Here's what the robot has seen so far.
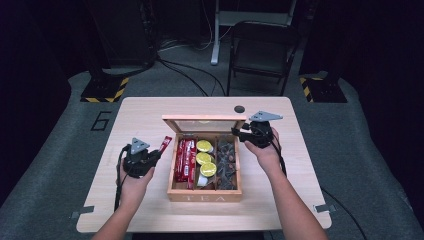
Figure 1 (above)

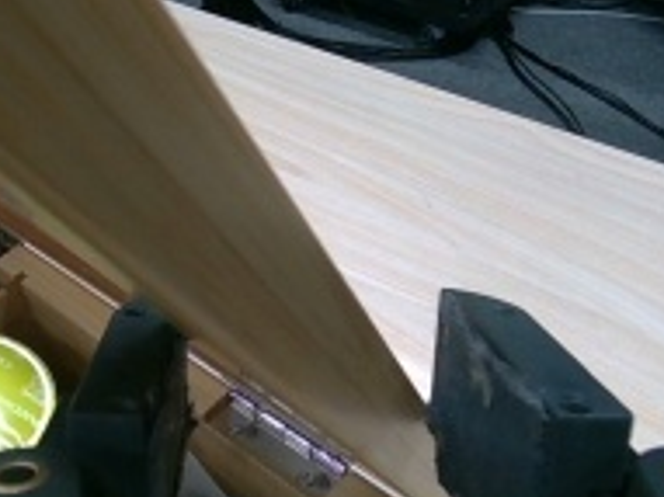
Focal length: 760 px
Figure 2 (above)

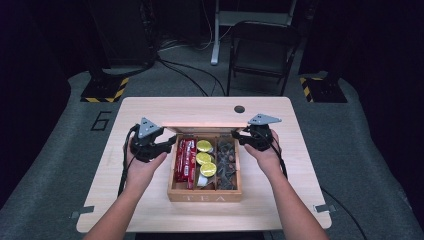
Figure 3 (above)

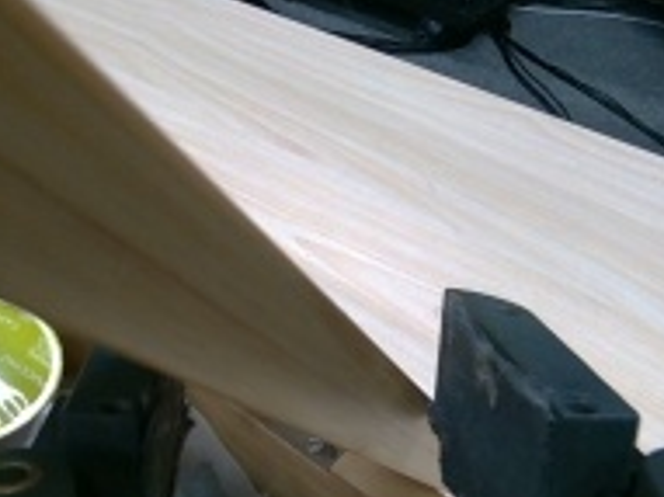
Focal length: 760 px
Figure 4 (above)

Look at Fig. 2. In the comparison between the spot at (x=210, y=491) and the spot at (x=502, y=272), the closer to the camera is the spot at (x=210, y=491).
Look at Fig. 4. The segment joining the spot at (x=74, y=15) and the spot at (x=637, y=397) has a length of 424 mm.
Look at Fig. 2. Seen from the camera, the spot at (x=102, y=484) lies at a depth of 68 mm.
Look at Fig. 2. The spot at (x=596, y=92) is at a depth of 1698 mm.
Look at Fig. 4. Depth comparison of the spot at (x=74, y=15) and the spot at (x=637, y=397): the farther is the spot at (x=74, y=15).
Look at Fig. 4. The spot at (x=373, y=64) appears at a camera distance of 478 mm.
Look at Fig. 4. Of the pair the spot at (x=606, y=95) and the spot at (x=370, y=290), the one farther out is the spot at (x=606, y=95).
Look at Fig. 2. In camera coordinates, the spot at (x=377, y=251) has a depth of 357 mm.
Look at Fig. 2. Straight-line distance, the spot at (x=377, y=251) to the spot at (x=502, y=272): 56 mm.
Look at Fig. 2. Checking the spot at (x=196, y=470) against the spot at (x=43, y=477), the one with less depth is the spot at (x=43, y=477).
